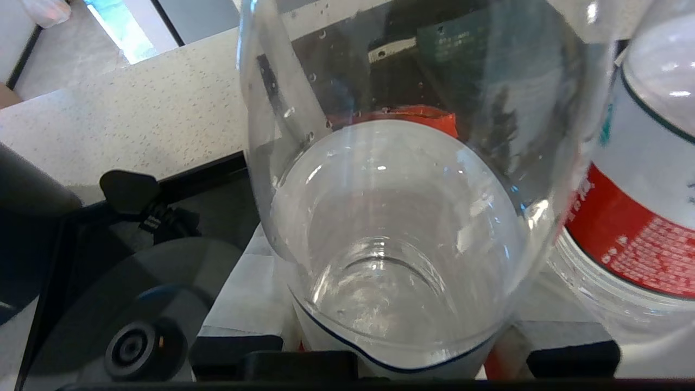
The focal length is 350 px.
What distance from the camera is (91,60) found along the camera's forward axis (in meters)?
2.343

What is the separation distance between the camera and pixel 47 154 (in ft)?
1.162

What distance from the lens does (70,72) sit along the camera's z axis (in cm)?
229.4

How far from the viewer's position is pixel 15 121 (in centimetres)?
40.7

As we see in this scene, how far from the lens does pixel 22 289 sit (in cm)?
26.2
